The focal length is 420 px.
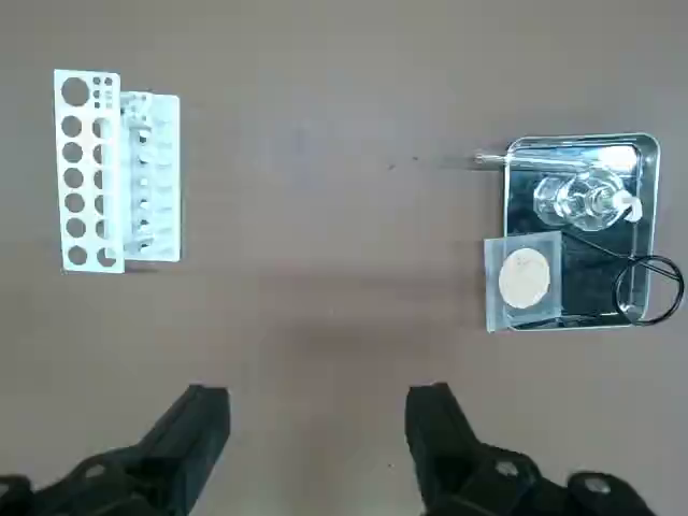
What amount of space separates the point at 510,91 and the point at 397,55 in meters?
0.157

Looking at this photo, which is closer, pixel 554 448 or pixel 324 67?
pixel 324 67

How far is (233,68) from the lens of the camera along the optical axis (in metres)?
0.539

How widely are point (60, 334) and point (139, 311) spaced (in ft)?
0.399

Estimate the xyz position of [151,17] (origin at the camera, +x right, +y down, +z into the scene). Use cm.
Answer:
(-25.2, -31.4, 52.8)

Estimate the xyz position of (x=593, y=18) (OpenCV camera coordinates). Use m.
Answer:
(0.320, -0.316, 0.534)

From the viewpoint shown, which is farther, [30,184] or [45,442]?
[45,442]

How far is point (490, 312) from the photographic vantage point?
56.6 centimetres

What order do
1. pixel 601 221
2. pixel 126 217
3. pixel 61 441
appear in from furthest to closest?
pixel 61 441 → pixel 601 221 → pixel 126 217

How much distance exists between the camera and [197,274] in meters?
0.582

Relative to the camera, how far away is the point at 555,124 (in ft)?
1.821

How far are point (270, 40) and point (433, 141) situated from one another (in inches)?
9.85

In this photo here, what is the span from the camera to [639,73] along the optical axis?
1.790ft

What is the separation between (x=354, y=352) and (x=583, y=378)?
344mm

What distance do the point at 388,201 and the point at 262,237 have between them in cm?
18.0

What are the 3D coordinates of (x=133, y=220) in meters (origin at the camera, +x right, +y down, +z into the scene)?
(-0.290, -0.056, 0.561)

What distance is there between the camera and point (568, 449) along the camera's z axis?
2.079ft

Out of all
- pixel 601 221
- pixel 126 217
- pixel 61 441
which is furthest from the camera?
pixel 61 441

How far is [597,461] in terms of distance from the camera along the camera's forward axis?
0.638 metres

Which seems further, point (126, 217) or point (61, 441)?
point (61, 441)

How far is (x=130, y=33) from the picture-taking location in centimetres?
53.1

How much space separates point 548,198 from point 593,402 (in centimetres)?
31.8

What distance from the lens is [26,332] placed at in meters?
0.592
